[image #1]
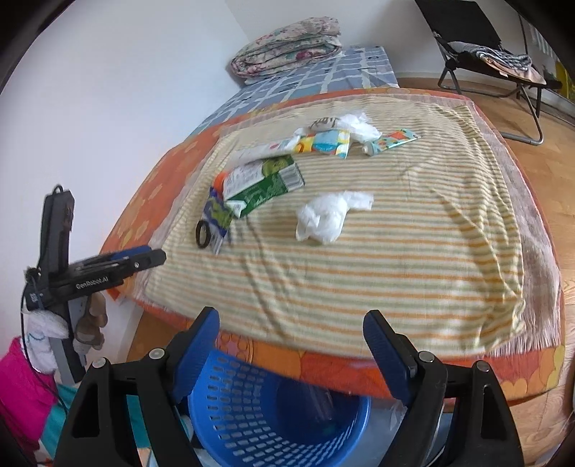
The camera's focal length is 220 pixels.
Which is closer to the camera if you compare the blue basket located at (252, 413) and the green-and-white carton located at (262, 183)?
green-and-white carton
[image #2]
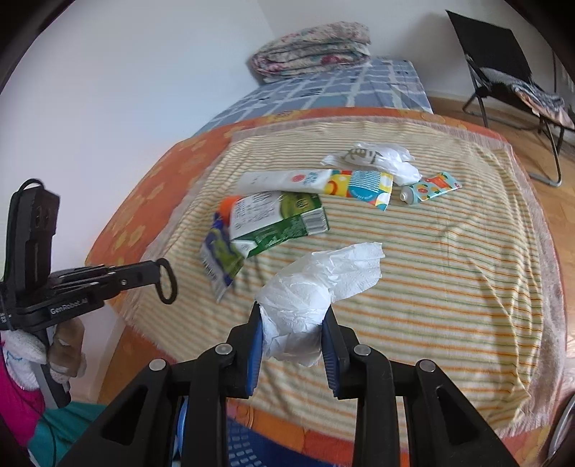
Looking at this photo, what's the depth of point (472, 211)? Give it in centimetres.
20.4
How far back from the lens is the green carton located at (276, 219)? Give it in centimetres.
22.8
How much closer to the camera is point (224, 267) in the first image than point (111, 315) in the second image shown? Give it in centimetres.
41.2
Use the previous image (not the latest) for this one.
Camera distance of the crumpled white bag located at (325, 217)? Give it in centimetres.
21.5
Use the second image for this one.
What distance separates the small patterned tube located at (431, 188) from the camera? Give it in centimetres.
23.0
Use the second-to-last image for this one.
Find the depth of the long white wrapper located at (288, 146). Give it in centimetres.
26.2
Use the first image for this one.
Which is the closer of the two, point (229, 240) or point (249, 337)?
point (249, 337)
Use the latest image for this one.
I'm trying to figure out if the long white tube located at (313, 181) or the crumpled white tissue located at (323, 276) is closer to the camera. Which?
crumpled white tissue
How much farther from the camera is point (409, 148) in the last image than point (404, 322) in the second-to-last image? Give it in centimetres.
12.8
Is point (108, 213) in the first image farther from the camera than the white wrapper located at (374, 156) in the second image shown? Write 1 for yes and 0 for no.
1
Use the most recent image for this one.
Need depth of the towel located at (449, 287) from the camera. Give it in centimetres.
17.2
